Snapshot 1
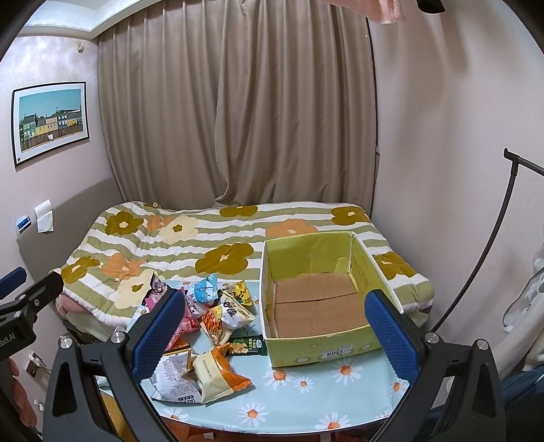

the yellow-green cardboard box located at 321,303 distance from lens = 476 mm
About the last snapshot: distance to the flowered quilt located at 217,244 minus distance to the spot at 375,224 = -372 mm
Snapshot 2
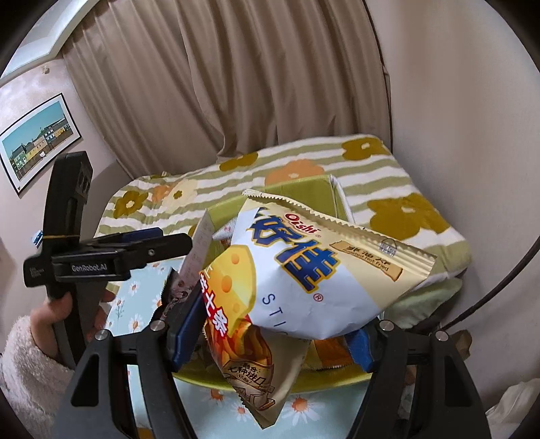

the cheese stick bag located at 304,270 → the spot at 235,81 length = 1353 mm
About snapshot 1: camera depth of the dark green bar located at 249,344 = 397 mm
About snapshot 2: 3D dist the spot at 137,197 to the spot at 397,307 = 1541 mm
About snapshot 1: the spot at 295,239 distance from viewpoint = 549 mm
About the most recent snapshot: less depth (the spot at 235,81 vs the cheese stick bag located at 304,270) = the cheese stick bag located at 304,270
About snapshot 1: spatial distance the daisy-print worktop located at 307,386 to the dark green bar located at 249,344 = 154 mm
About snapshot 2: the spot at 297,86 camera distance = 1031 mm
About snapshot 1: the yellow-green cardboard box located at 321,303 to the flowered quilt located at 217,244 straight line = 730 mm
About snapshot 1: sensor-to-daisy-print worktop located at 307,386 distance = 303 mm
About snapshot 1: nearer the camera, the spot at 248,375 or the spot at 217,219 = the spot at 248,375
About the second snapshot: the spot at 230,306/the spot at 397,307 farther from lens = the spot at 397,307
